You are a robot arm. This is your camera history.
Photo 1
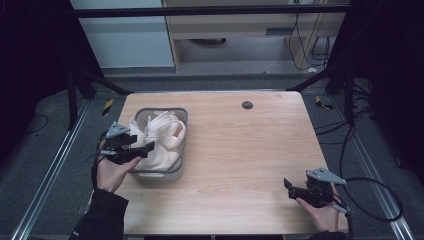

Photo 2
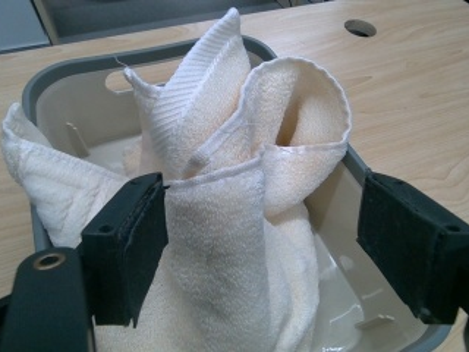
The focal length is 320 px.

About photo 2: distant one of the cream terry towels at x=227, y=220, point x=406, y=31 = point x=406, y=31
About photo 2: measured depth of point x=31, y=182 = 16.0 cm
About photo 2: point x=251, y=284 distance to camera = 14.1 cm
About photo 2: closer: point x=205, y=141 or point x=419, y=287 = point x=419, y=287
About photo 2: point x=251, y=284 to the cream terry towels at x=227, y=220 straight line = 3.2 cm
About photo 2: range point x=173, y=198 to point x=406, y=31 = 50.8 cm
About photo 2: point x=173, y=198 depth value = 14.1 cm
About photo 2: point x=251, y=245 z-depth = 14.0 cm
